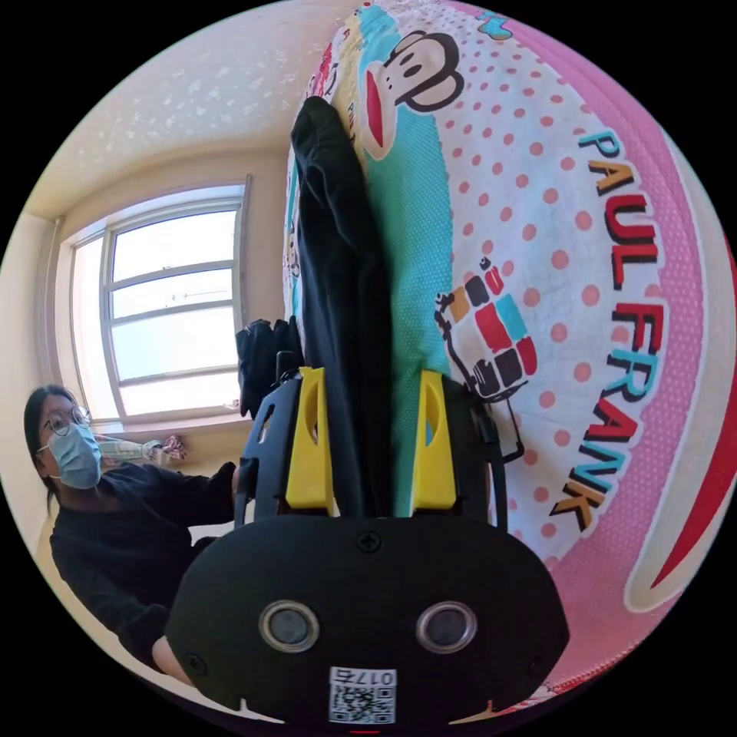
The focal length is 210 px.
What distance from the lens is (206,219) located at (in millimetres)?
1064

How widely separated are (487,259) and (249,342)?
2.187 ft

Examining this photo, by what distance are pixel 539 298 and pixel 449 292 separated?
51 mm

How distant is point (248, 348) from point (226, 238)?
129.8cm

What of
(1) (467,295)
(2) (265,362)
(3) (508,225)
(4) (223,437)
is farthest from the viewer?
(4) (223,437)

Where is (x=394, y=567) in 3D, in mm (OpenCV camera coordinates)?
(6, 44, 39)

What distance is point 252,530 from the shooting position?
1.76 inches

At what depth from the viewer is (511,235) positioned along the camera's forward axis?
2.88 inches

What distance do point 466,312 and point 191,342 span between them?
184.5 centimetres

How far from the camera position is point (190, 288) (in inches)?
46.71

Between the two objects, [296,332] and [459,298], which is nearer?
[459,298]

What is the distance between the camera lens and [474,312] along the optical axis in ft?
0.326

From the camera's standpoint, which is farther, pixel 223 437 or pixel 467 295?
pixel 223 437

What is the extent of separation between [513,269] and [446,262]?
1.65 inches

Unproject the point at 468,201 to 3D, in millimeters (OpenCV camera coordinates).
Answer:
(54, -95, 86)

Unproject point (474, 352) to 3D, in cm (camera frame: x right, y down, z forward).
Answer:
(5.5, -1.3, 10.3)

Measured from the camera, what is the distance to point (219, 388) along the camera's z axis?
145.3 centimetres

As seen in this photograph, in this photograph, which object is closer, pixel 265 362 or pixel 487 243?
pixel 487 243

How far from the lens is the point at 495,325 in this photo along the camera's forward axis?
0.091 m

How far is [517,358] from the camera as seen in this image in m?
0.084

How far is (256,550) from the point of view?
0.040 meters

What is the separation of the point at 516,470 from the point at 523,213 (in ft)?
0.405

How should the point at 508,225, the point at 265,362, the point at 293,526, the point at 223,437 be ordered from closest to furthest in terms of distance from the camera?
1. the point at 293,526
2. the point at 508,225
3. the point at 265,362
4. the point at 223,437
